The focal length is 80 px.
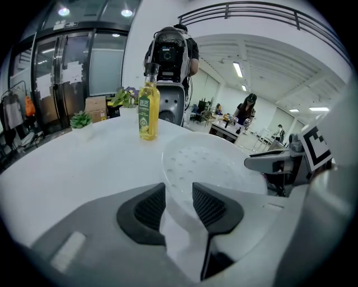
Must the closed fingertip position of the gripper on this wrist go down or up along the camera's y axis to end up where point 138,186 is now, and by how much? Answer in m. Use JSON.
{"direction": "down", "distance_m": 0.023}

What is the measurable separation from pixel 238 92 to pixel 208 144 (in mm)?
6557

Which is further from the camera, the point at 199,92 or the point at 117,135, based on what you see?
the point at 199,92

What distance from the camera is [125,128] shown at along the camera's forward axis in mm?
284

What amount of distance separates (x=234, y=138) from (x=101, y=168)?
1.729 metres

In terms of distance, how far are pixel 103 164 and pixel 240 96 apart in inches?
263.49

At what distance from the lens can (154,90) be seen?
185 mm

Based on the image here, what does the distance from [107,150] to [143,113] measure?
13.5 cm

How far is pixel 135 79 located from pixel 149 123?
251.9cm

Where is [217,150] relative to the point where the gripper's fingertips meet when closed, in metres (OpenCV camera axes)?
(0.079, -0.037, 0.067)

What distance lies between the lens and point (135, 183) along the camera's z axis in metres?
0.134

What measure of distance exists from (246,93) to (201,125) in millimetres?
4027

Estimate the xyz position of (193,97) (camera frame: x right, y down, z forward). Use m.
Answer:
(0.755, -2.141, 3.734)

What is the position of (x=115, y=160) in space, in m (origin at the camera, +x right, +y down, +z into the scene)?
(-0.138, 0.041, 0.160)

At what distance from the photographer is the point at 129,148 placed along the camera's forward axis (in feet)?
0.669

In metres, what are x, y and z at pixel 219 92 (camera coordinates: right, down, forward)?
(2.782, -3.340, 4.859)

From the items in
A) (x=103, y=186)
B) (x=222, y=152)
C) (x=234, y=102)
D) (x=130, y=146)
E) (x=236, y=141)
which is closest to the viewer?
(x=103, y=186)

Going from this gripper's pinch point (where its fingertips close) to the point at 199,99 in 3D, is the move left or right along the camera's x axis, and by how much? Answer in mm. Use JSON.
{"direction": "right", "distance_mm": 1113}

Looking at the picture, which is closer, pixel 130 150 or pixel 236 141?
pixel 130 150

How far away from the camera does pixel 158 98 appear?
0.202 meters

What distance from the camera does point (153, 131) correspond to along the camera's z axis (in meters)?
0.238

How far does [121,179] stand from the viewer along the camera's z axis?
5.23 inches

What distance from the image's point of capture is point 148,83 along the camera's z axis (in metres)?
0.177

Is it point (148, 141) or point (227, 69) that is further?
point (227, 69)

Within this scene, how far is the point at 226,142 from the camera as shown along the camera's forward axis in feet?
0.575

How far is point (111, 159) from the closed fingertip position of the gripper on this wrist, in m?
0.167

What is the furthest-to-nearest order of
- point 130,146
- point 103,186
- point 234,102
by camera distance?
1. point 234,102
2. point 130,146
3. point 103,186
